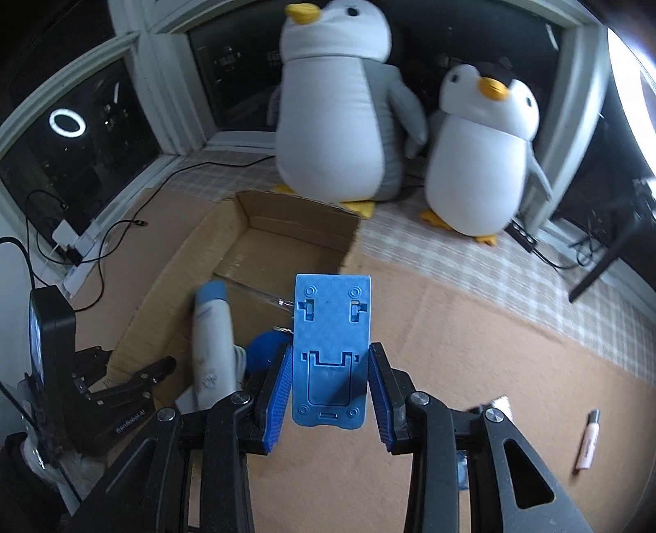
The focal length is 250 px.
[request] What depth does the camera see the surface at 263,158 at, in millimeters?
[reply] Estimated at 427 mm.
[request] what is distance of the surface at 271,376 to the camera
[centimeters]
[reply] That's 9.0 cm.
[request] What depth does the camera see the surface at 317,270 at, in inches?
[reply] It's about 10.6 in away.
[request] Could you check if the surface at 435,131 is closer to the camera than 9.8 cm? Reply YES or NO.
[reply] NO
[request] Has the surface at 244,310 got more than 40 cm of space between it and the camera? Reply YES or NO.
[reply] NO
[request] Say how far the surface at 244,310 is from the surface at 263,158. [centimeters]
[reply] Estimated: 32.0 cm.
